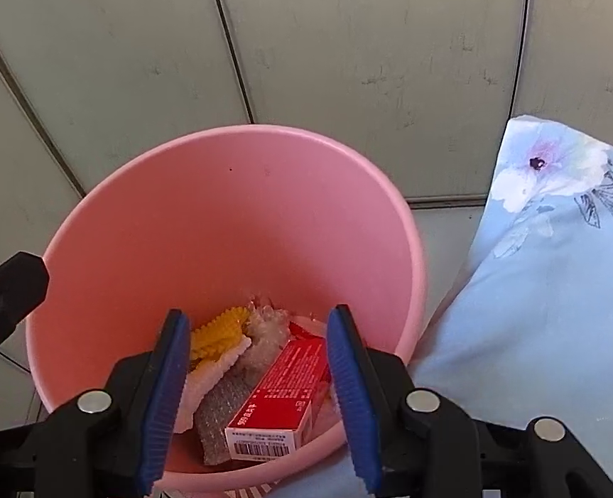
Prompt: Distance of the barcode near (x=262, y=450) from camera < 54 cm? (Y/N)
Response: Y

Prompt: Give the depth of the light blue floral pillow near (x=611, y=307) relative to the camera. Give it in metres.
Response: I'd say 0.186 m.

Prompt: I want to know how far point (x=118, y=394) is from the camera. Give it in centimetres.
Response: Roughly 8.3 cm.

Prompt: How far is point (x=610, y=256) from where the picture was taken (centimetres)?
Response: The depth is 19.9 cm.

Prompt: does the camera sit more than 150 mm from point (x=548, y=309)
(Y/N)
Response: Y

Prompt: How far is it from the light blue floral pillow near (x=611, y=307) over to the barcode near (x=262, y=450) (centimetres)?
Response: The distance is about 19.8 cm.

